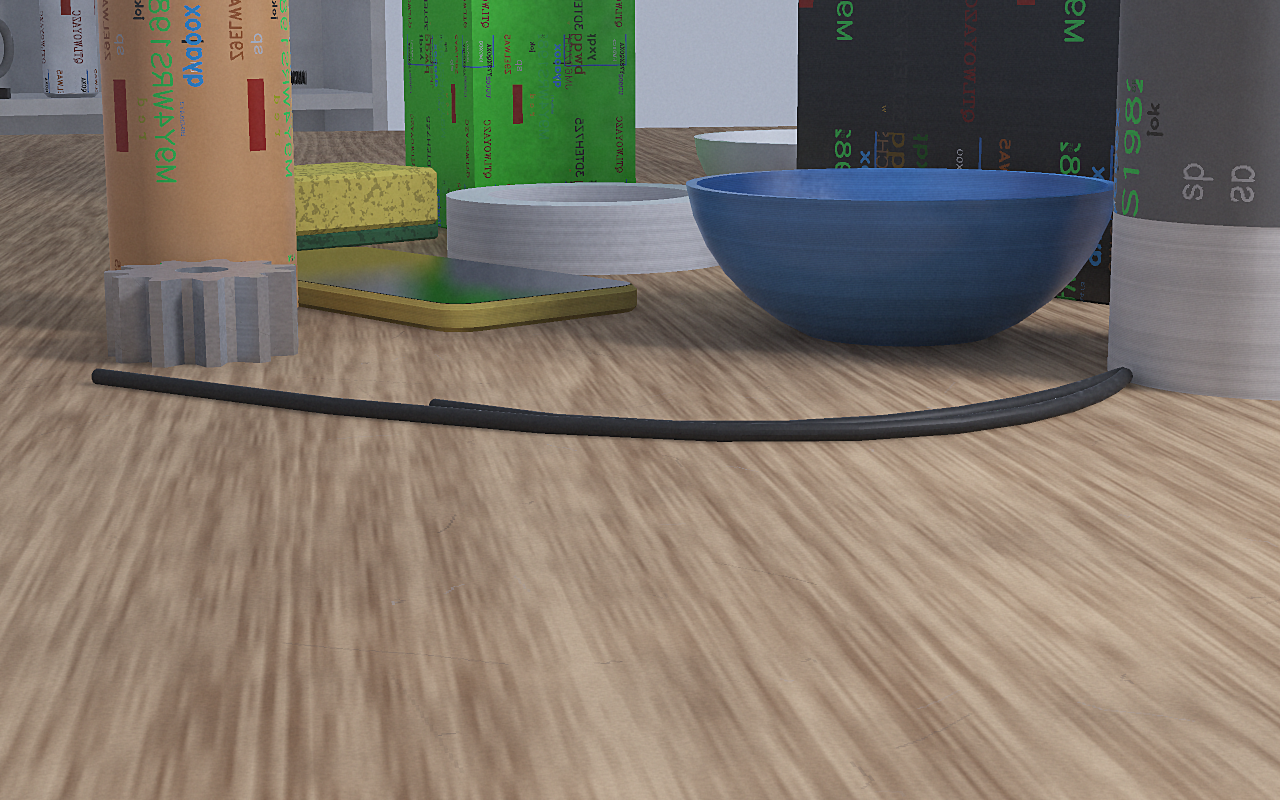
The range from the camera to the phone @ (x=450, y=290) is 62.4 cm.
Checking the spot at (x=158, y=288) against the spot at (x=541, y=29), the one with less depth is the spot at (x=158, y=288).
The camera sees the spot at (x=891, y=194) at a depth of 64.1 cm.
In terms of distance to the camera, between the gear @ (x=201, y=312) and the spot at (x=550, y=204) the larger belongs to the spot at (x=550, y=204).
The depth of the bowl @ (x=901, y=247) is 53.2 cm.
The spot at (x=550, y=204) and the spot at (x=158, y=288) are 22.2 cm apart.
